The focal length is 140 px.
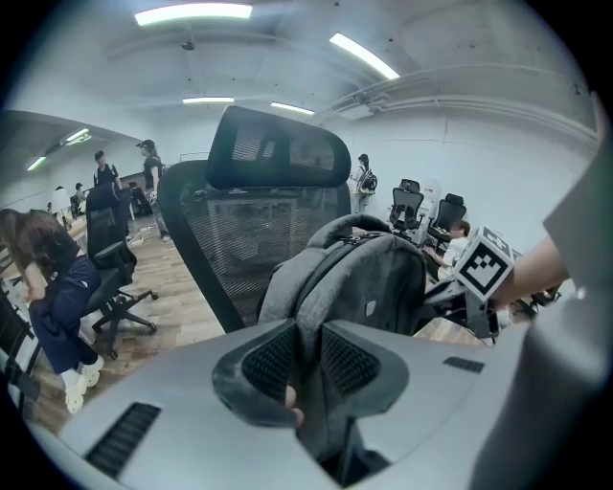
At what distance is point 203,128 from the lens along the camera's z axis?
3322 millimetres

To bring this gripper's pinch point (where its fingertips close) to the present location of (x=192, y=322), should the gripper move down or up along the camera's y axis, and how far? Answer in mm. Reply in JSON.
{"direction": "down", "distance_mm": 522}

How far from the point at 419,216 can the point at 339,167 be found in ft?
9.554

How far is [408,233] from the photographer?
2610 millimetres

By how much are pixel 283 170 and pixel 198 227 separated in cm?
21.3

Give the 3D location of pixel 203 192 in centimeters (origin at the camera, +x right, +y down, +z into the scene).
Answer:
(-19.5, -10.5, 23.5)

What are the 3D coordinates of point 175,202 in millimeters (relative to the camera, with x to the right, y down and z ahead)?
(-238, -82, 207)

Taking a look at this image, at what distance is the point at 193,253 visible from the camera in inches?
9.24

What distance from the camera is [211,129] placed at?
3.454 metres

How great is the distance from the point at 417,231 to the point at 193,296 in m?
3.635

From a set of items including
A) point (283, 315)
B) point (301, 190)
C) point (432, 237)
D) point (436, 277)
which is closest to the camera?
point (283, 315)

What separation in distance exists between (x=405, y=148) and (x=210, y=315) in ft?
14.991

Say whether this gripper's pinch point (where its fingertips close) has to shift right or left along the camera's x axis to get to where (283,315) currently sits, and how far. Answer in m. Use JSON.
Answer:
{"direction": "left", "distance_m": 0.025}

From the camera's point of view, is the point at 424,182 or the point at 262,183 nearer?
the point at 262,183

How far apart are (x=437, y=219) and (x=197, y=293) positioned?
12.656 ft

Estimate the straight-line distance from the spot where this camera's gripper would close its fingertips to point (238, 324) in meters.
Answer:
0.260

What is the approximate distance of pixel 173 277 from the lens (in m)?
1.250

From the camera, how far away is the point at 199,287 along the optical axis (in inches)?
9.52

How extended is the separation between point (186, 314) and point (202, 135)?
5.455 metres

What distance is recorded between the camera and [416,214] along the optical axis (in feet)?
6.889

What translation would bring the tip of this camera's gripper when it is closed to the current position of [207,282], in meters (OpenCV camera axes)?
(-0.201, 0.017, 0.139)

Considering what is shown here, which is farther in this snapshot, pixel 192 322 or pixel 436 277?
pixel 436 277

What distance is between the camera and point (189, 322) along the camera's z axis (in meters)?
0.855

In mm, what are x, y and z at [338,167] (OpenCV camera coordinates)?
(92, -219, 365)

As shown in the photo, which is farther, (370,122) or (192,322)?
(370,122)

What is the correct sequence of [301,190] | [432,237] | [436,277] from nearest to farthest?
[301,190], [436,277], [432,237]

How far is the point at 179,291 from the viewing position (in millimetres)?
1101
